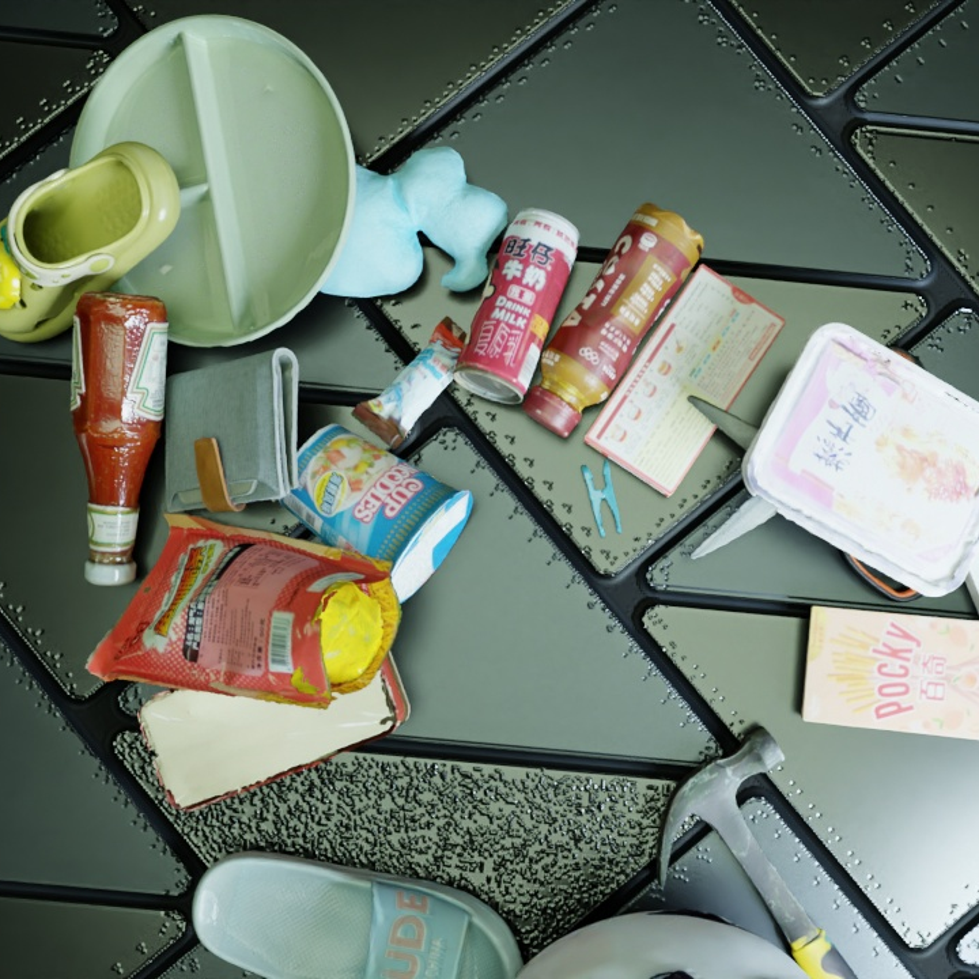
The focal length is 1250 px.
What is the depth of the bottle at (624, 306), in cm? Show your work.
Edge pixels: (680, 215), (541, 425)
True span ≈ 18.2 cm
Span in the image = √((680 - 541)² + (425 - 215)²) = 252 px
Depth = focal length · true span / span in the image = 1250 · 18.2 / 252 = 90.3 cm
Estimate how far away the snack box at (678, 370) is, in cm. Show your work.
Edge pixels: (742, 289), (624, 469)
True span ≈ 15.8 cm
Span in the image = √((742 - 624)² + (469 - 289)²) = 215 px
Depth = focal length · true span / span in the image = 1250 · 15.8 / 215 = 91.9 cm
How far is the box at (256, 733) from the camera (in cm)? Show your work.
Edge pixels: (154, 759), (400, 677)
True span ≈ 18.1 cm
Span in the image = √((400 - 154)² + (759 - 677)²) = 259 px
Depth = focal length · true span / span in the image = 1250 · 18.1 / 259 = 87.4 cm
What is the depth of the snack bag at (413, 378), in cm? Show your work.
Edge pixels: (467, 334), (371, 431)
True span ≈ 9.9 cm
Span in the image = √((467 - 371)² + (431 - 334)²) = 136 px
Depth = focal length · true span / span in the image = 1250 · 9.9 / 136 = 91.0 cm
